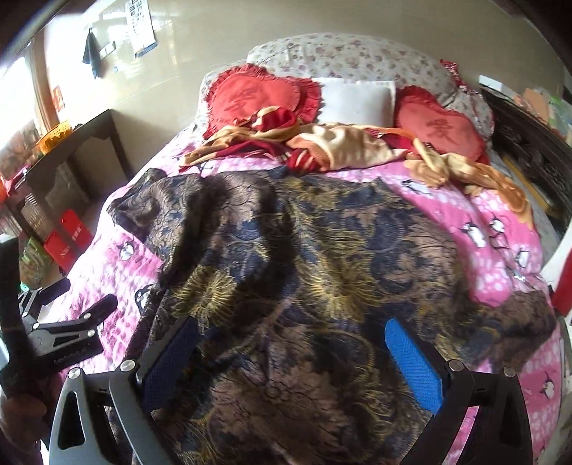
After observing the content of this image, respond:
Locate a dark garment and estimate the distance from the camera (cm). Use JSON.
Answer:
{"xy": [304, 258], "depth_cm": 26.1}

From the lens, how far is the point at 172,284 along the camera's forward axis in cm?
24.9

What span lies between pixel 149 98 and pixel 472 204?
5.485 feet

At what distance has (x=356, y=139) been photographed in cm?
37.4

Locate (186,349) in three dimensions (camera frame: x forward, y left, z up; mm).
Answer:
(86, 47, -53)

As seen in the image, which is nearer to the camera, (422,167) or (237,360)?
(237,360)

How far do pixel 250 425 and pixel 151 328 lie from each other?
0.554ft

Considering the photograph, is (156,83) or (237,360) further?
(156,83)

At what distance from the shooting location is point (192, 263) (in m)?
0.26

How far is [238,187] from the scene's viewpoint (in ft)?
1.01

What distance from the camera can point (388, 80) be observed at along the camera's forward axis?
2.111 ft

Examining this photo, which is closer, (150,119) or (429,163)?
(429,163)

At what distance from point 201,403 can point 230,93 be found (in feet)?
2.87

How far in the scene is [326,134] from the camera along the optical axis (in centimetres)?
36.0

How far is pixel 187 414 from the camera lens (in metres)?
0.16

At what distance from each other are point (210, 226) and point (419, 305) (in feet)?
0.90

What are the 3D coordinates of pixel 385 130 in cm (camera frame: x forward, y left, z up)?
(42.3, -21.9, 23.0)

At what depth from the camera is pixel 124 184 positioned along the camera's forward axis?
1.52m
